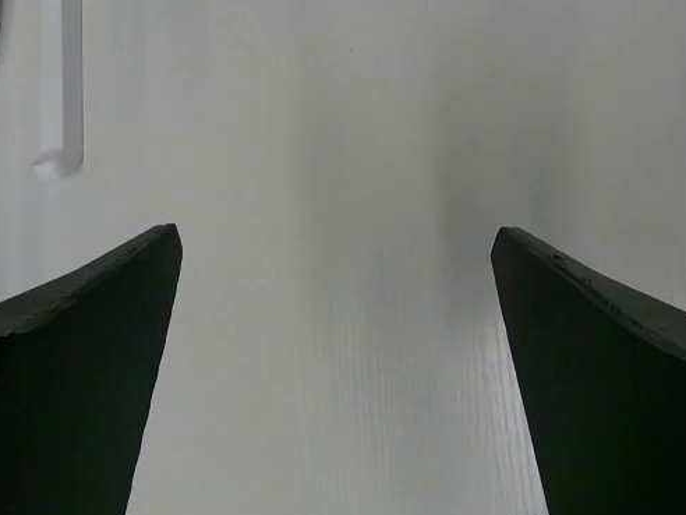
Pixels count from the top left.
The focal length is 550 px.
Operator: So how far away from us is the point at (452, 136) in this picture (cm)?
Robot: 32.0
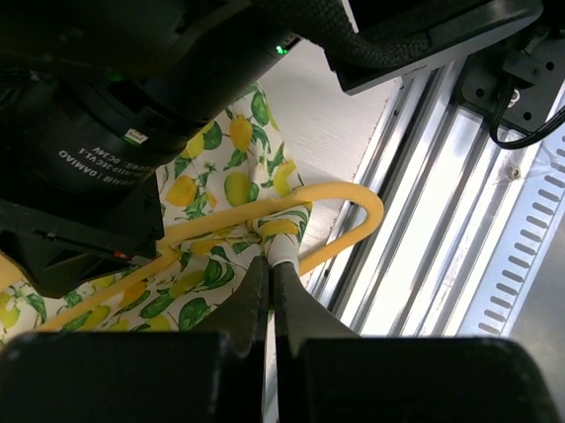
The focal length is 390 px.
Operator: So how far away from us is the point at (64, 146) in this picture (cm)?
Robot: 14.3
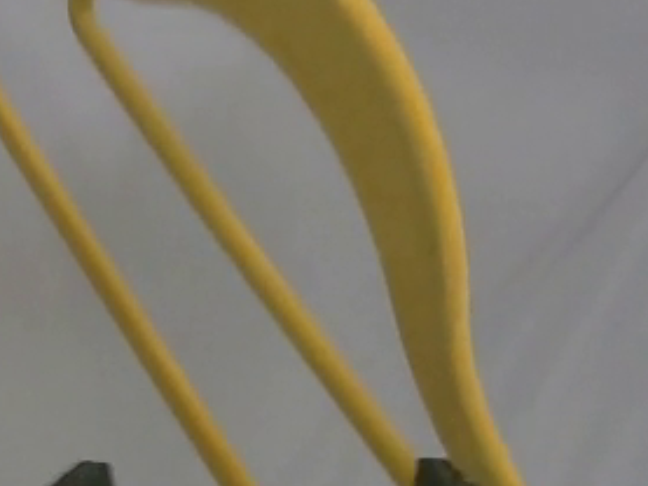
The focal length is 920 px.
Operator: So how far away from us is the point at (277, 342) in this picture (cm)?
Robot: 52.2
